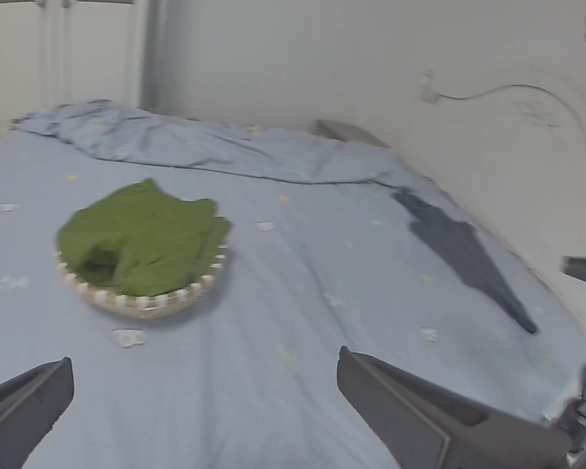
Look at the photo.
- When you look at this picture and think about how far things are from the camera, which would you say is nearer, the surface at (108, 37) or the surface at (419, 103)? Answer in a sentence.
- The surface at (108, 37) is closest.
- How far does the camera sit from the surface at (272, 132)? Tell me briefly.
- Estimated at 1.177 meters.
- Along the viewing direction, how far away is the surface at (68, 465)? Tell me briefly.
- 0.204 meters or so.
